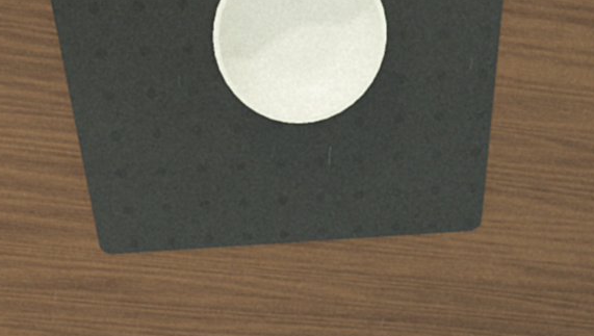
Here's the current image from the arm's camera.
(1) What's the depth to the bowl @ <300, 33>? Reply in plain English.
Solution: About 39.0 centimetres.
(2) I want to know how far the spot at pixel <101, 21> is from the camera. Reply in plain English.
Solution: It's about 38.2 centimetres away.
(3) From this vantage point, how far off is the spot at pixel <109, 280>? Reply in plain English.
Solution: About 45.3 centimetres.
